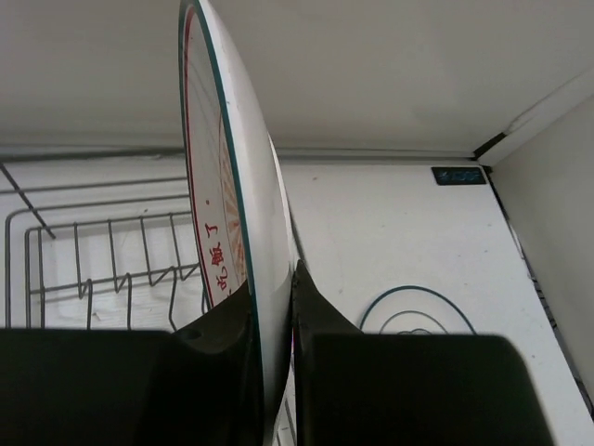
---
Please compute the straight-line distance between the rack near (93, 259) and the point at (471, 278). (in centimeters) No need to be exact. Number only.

48

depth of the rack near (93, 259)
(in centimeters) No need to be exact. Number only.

37

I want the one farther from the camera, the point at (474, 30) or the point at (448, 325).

point at (448, 325)

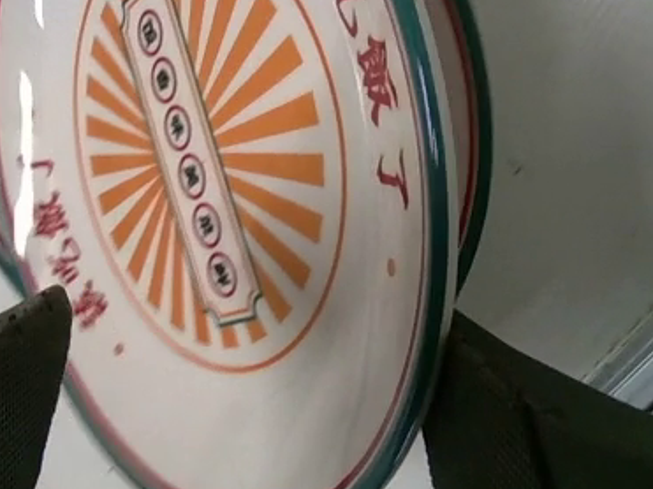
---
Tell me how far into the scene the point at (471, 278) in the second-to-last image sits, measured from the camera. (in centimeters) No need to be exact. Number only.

52

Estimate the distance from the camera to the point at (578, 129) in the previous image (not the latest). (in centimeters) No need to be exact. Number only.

54

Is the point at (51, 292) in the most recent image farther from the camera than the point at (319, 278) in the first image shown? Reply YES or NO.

NO

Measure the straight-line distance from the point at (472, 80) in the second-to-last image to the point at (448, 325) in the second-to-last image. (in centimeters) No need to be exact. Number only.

31

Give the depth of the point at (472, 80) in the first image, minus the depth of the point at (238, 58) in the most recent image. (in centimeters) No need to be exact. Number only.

27

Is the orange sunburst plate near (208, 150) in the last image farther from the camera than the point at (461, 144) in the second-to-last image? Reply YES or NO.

NO

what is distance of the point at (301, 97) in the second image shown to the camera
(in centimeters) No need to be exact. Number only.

16

